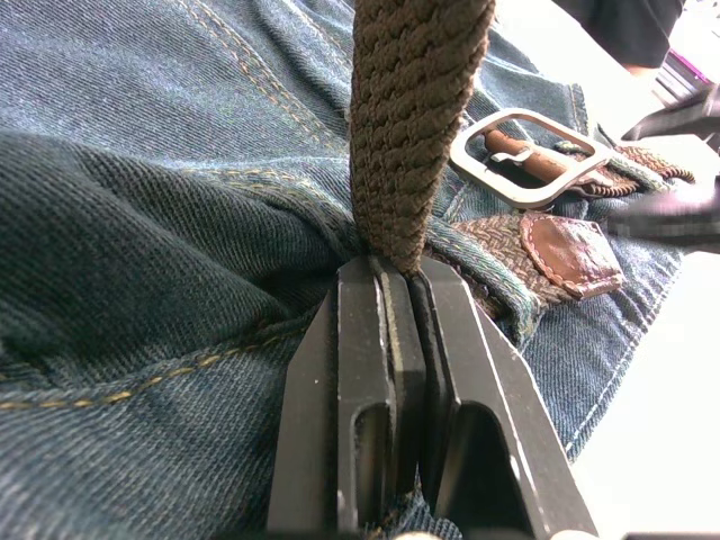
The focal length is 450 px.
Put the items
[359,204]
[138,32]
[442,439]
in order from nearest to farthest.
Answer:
[442,439]
[359,204]
[138,32]

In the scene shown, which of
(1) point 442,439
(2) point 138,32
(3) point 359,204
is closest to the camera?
(1) point 442,439

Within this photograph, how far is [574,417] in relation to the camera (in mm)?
111

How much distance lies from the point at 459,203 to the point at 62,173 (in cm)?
10.7

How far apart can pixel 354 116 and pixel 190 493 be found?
0.206ft

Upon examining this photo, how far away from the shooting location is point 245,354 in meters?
0.08

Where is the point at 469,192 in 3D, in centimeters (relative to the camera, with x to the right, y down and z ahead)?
(3.6, -2.4, 14.2)

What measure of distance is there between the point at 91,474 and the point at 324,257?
0.05 meters

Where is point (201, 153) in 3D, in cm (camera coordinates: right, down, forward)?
(-3.8, -2.8, 10.7)

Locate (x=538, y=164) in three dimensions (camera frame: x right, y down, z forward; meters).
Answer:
(0.059, -0.034, 0.144)

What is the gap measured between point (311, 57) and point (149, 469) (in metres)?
0.14

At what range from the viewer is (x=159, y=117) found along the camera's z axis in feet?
0.35

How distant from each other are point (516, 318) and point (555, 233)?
39 mm

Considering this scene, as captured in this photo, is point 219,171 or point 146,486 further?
point 219,171

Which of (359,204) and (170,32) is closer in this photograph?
(359,204)

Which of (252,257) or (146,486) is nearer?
(146,486)

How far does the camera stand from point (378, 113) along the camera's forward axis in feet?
0.21

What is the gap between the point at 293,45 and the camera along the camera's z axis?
151mm

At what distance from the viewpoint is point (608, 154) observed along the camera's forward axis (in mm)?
148

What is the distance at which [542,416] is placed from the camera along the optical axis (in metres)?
0.06

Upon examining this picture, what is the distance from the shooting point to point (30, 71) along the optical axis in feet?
0.32

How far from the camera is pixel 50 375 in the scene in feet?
0.21

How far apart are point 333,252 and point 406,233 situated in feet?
0.07
